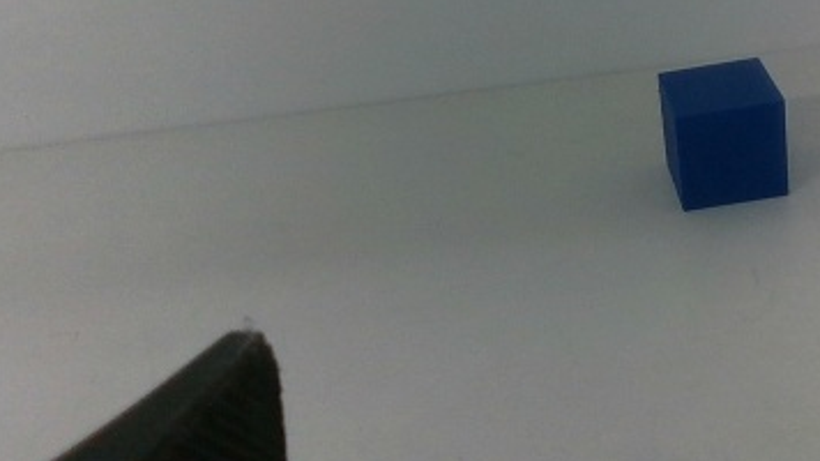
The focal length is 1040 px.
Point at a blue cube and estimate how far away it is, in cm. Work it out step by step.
Pixel: (726, 134)
Opposite edges: (715, 66), (736, 202)
Size in pixels = √((736 - 715)² + (202 - 66)²) = 138 px
True size ≈ 6.6 cm
Depth = focal length · true size / size in pixels = 1040 · 6.6 / 138 = 49.7 cm
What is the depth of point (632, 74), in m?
0.649
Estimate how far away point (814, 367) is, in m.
0.393
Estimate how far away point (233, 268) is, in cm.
50.3
